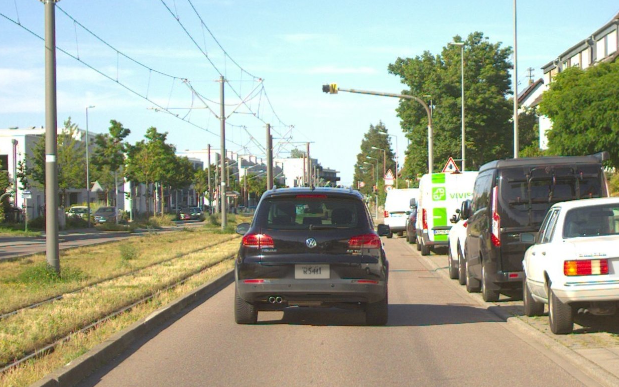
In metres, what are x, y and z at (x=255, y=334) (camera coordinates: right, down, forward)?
(-0.59, 1.54, 18.68)

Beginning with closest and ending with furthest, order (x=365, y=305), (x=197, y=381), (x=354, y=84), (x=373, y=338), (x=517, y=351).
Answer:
(x=197, y=381)
(x=517, y=351)
(x=373, y=338)
(x=365, y=305)
(x=354, y=84)

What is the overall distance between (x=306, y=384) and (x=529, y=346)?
4145 millimetres

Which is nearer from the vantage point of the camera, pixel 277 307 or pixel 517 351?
pixel 517 351

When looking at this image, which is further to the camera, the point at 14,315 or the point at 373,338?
the point at 14,315

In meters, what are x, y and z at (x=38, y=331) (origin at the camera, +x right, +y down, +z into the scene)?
(-3.01, 1.53, 18.97)

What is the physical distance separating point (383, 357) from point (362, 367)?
44.2 inches

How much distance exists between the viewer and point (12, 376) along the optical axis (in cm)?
1367

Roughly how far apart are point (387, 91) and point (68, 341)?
4517 centimetres

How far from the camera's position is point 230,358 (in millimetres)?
15979

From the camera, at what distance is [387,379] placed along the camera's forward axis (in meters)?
14.3

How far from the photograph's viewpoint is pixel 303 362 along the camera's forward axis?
51.2 ft

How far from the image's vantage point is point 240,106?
257ft

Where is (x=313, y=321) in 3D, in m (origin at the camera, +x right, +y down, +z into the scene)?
(0.05, 1.56, 20.92)

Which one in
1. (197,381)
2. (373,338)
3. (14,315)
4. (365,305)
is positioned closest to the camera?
(197,381)

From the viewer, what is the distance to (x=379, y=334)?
18.8 meters

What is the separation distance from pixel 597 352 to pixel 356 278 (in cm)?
403

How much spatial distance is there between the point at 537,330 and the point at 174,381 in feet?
21.9

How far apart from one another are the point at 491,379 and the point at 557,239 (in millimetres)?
5956

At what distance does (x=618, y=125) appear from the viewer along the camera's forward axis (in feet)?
129

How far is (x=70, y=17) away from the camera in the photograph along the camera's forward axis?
3277 cm

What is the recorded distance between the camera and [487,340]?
18.2 m

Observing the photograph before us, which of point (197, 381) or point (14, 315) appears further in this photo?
point (14, 315)
